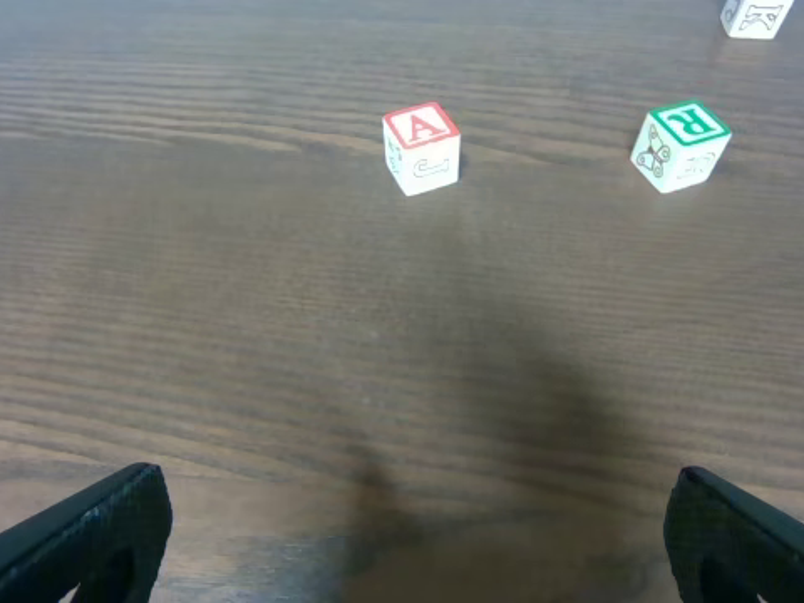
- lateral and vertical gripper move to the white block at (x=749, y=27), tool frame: 22.1 cm to the right and 7.8 cm up
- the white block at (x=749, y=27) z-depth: 35.2 cm
